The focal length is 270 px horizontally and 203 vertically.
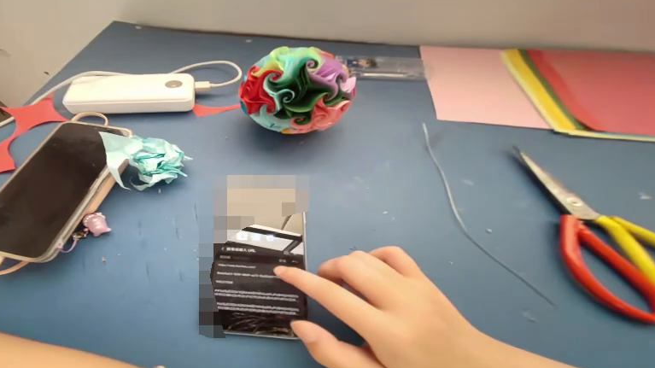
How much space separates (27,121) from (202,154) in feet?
0.728

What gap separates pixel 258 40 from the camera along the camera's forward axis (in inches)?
17.45

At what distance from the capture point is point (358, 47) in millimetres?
464

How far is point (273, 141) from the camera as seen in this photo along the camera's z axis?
304 mm

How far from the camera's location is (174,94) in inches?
11.16

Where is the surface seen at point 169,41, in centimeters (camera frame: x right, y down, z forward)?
(-24.5, -30.6, 38.7)

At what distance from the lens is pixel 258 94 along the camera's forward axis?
24.0 centimetres

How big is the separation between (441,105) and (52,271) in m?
0.472

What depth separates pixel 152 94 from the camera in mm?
273

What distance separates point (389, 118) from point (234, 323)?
32.9cm

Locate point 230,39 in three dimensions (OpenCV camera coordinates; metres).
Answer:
(-0.157, -0.315, 0.431)

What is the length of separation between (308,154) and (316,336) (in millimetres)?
217

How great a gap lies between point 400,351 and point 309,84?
0.246 metres

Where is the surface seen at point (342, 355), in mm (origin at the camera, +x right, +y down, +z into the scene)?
(7, 124, 154)

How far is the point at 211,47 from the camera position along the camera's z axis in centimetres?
40.1

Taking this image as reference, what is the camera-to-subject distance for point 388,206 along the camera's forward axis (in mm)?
285

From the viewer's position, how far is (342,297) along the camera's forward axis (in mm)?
166

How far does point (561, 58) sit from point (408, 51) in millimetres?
203
